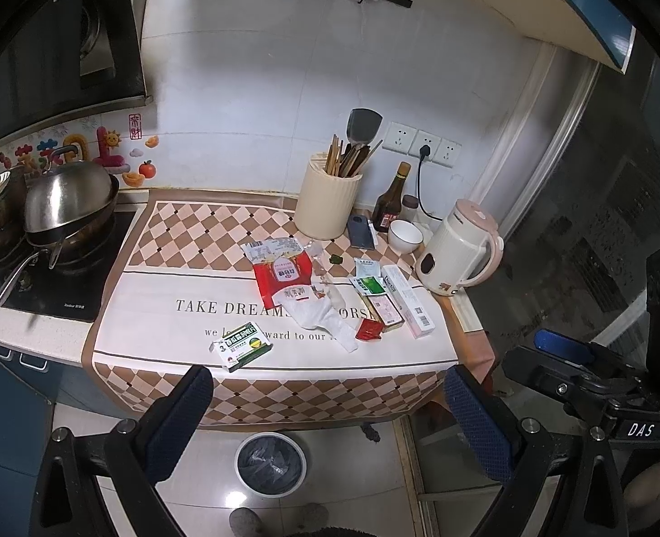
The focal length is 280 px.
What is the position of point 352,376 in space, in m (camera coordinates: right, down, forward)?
(0.048, 0.220, 0.542)

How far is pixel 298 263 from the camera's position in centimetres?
70.8

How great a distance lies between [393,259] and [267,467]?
942 millimetres

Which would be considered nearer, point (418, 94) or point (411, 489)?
point (418, 94)

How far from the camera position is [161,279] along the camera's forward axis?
0.580 m

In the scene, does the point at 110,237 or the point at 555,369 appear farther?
the point at 110,237

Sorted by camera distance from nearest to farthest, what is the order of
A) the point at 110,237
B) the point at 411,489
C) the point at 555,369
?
the point at 555,369, the point at 110,237, the point at 411,489

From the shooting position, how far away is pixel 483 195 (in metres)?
0.787

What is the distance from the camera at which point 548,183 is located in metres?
0.605

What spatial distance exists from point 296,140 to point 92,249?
25.08 inches

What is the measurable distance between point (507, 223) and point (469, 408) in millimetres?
873

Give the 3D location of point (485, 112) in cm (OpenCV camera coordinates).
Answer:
(49.9, -50.7, 69.1)

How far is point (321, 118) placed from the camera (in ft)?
2.297

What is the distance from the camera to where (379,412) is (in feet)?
2.398

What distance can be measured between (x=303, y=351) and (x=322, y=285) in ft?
0.637

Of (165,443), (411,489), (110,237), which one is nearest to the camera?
(165,443)

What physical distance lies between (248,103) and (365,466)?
1.491m

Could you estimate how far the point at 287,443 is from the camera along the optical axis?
2.835 feet

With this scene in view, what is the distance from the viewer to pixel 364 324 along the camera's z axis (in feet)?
2.069

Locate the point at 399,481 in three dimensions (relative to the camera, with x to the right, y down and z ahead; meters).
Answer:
(0.347, 1.029, 1.031)

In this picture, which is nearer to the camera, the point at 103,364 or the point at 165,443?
the point at 165,443

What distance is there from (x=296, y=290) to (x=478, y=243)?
47.1 centimetres

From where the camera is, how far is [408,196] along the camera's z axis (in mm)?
881
